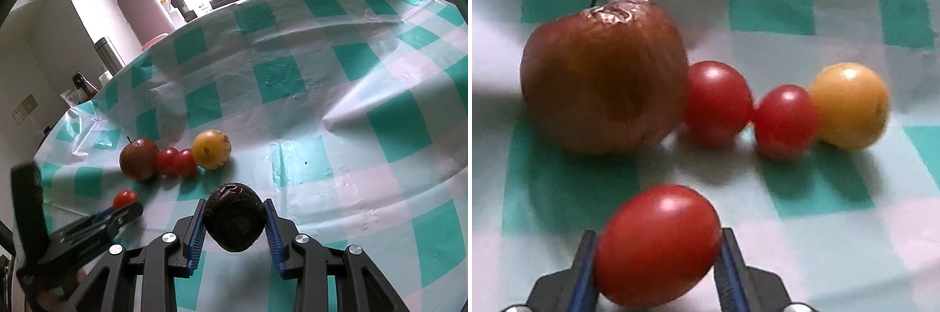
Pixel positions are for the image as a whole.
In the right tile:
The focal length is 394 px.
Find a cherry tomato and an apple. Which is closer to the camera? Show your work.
Cherry tomato: at (657, 246), depth: about 9.8 cm
Apple: at (605, 80), depth: about 13.5 cm
Compare the depths: 9.8 < 13.5
Answer: cherry tomato
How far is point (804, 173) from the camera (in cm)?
17.7
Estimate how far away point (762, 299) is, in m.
0.086
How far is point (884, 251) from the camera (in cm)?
15.1
